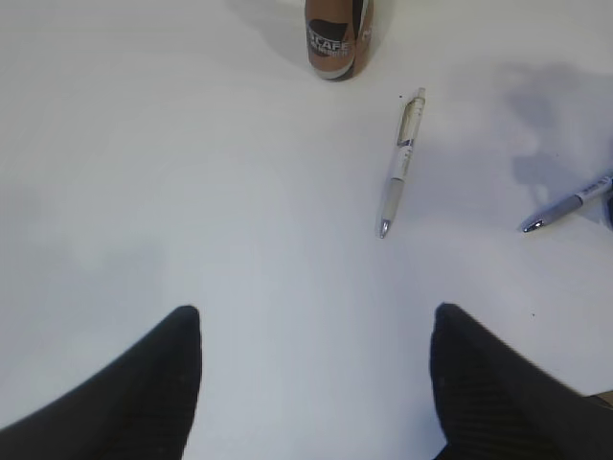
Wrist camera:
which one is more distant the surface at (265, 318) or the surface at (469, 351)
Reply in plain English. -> Looks like the surface at (265, 318).
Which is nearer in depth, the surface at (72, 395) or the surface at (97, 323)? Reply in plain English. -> The surface at (72, 395) is the nearer one.
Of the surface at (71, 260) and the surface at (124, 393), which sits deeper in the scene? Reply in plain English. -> I think the surface at (71, 260).
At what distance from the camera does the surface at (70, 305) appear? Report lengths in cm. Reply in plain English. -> The camera is 40.9 cm from the surface at (70, 305).
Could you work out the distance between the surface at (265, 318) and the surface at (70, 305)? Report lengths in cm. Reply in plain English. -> The distance is about 17.0 cm.
